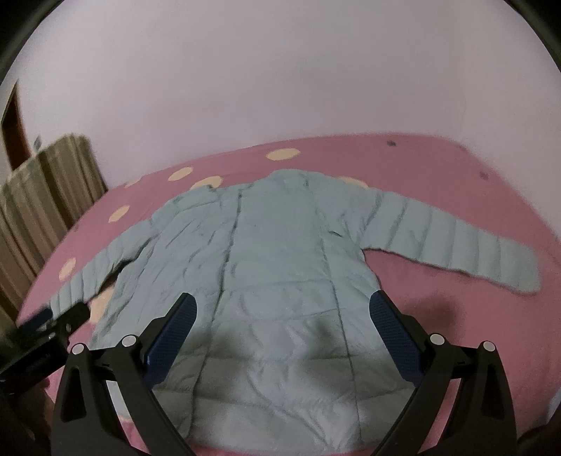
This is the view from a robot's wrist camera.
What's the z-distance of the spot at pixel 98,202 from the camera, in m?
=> 0.869 m.
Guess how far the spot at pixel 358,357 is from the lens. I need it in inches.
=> 7.8 in.
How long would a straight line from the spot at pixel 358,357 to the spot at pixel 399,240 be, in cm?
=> 20.7 cm.
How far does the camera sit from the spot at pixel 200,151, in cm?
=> 85.0 cm.
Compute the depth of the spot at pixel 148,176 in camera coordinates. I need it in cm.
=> 89.6 cm.
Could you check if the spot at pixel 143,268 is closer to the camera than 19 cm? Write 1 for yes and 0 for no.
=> 0
